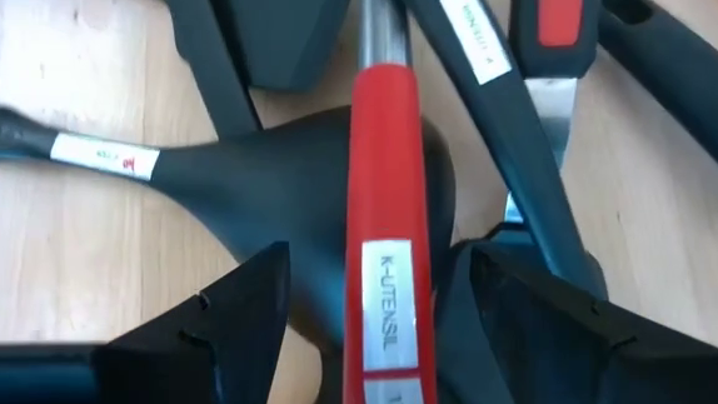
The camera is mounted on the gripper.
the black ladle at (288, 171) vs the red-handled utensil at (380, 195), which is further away black ladle
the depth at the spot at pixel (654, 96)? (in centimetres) 15.5
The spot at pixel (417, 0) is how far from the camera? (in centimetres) 12.9
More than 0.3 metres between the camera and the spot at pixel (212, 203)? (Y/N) N
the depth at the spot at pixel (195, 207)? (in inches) 5.9
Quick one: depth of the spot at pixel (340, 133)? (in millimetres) 142
